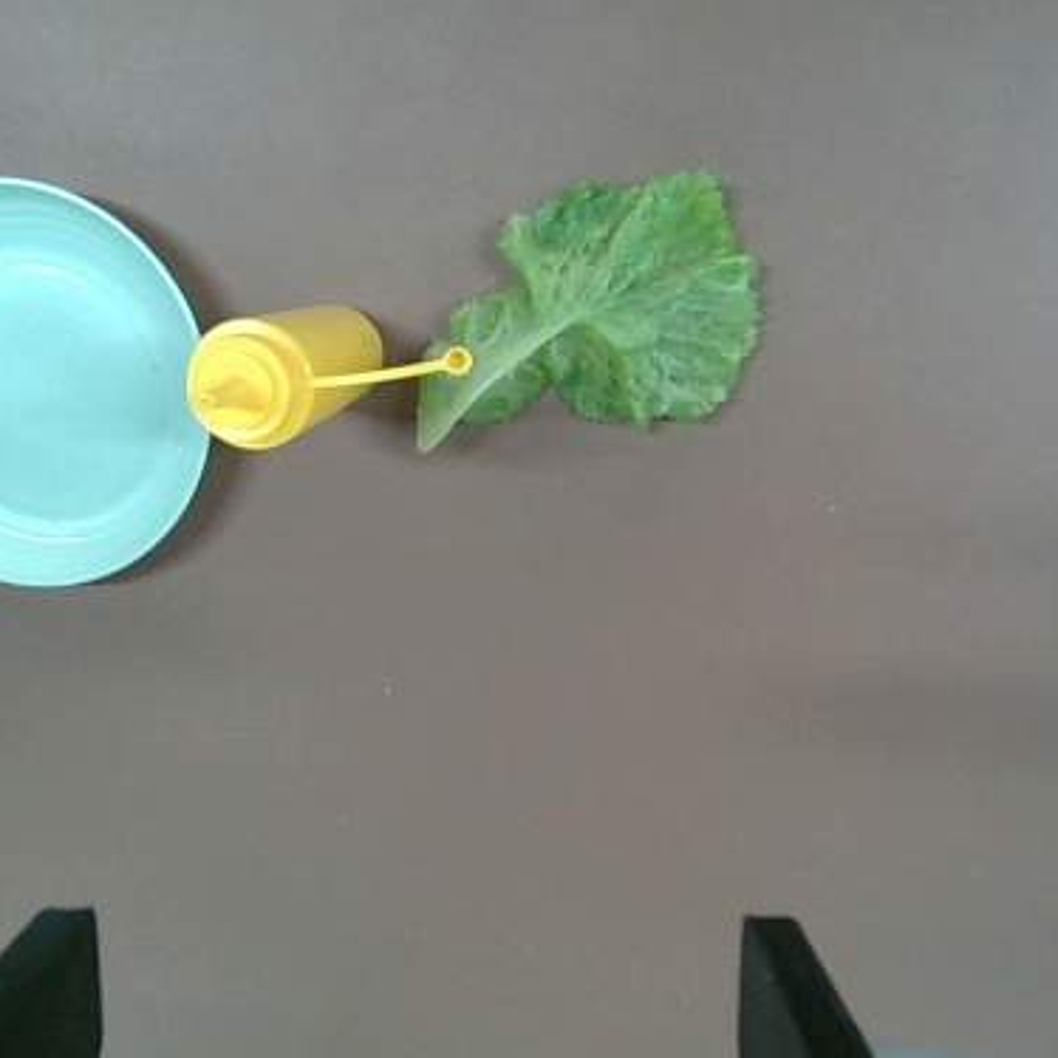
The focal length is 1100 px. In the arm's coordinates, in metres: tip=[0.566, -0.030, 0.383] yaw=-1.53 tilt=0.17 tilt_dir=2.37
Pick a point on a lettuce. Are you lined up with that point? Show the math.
Lettuce: at (620, 298)
Going straight down, the gripper lands at: (568, 484)
Error right in the image ≈ 0.025 m
Error up in the image ≈ 0.089 m
Image right, in the arm's axes = (cos(yaw), sin(yaw)) = (cos(-1.53), sin(-1.53)) = (0.041, -0.999)
Image up, in the arm's axes = (-sin(yaw), cos(yaw)) = (0.999, 0.041)
Move = error right · image right + error up · image up = 0.025 · (0.041, -0.999) + 0.089 · (0.999, 0.041) = (0.090, -0.021) m
Target = tip + move = (0.566, -0.030) + (0.090, -0.021) = (0.656, -0.051) m
Length of the move = √(0.090² + (-0.021)²) = 0.092 m
Lined up (within 0.02 m)? 0.092 ≥ 0.02, so no
